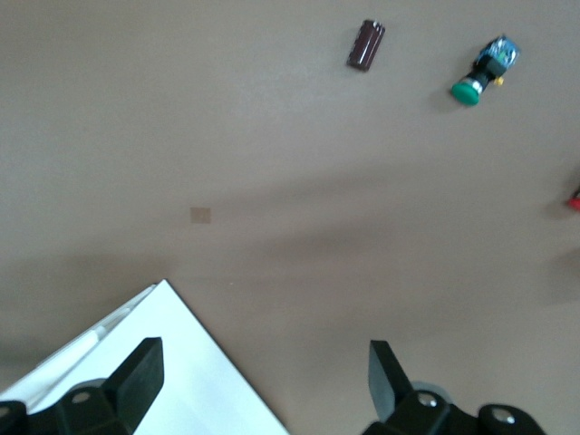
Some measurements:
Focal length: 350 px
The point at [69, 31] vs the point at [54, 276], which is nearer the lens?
The point at [69, 31]

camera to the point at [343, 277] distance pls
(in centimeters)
52.8 cm

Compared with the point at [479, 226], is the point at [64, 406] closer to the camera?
Yes

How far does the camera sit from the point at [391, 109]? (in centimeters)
46.5 cm

